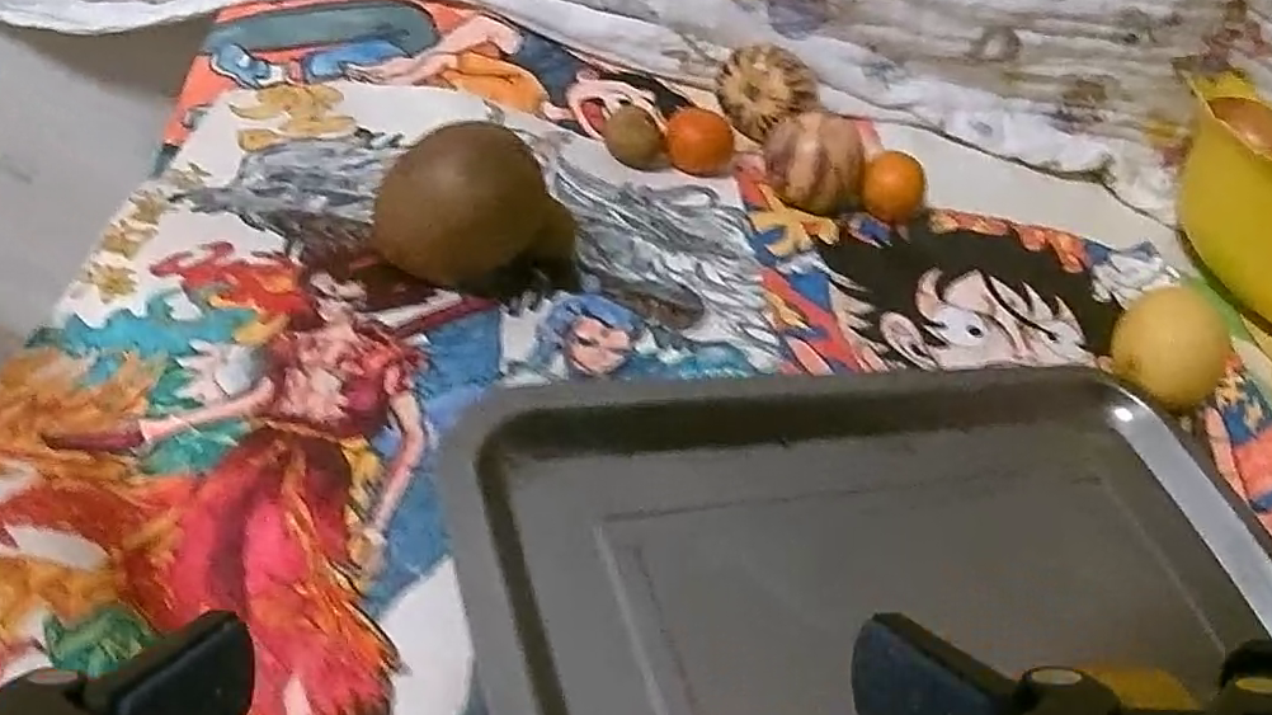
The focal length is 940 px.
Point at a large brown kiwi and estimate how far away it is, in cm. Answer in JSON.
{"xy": [463, 201], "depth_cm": 31.8}
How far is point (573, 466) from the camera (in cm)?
28.5
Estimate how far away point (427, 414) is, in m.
0.291
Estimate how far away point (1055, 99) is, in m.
0.525
